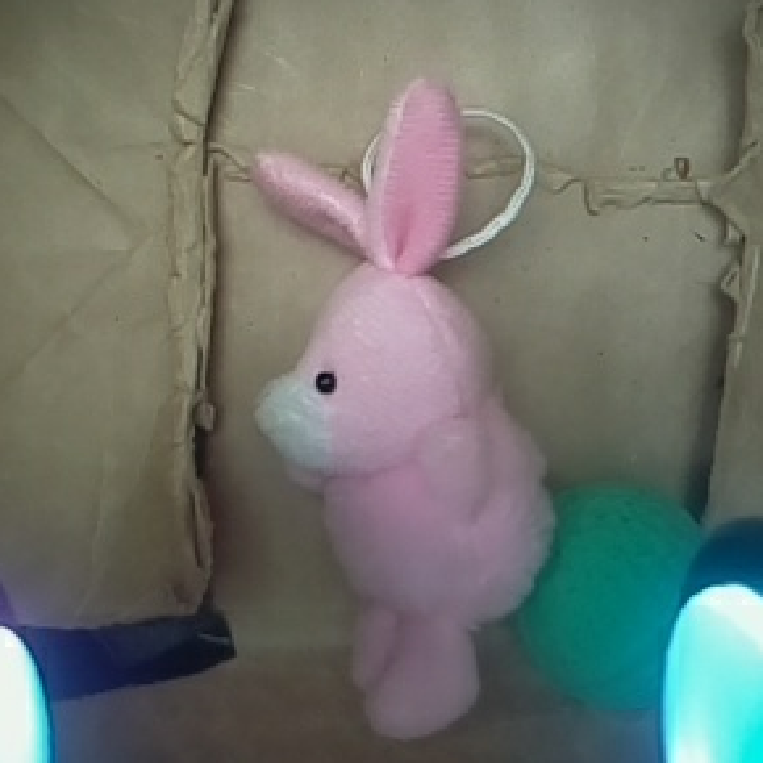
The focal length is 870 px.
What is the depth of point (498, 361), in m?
0.170
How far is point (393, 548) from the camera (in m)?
0.144
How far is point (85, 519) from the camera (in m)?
0.173
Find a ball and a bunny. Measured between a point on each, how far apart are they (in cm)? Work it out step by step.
Ball: pixel (593, 619), depth ≈ 14.5 cm
Bunny: pixel (390, 422), depth ≈ 14.0 cm
Offset in the image plane ≈ 4.9 cm
Depth offset = 14.5 − 14.0 = 0.5 cm
Distance = √(offset in the image plane² + depth offset²) = √(4.9² + 0.5²) = 4.9 cm
